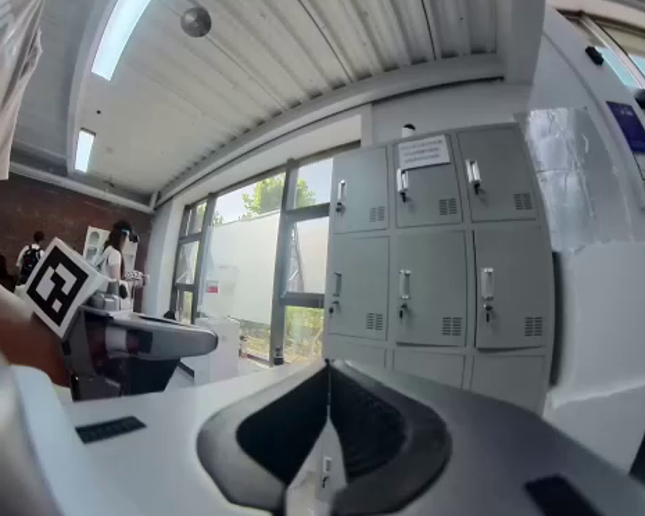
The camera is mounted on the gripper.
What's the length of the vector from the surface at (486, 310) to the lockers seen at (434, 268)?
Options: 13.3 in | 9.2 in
9.2 in
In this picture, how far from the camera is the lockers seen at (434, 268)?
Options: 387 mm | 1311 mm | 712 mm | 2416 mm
712 mm
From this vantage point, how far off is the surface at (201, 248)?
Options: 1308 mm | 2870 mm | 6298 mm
2870 mm
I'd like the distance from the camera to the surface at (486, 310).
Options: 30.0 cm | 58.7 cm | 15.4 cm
58.7 cm
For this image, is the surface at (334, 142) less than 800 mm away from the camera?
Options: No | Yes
No
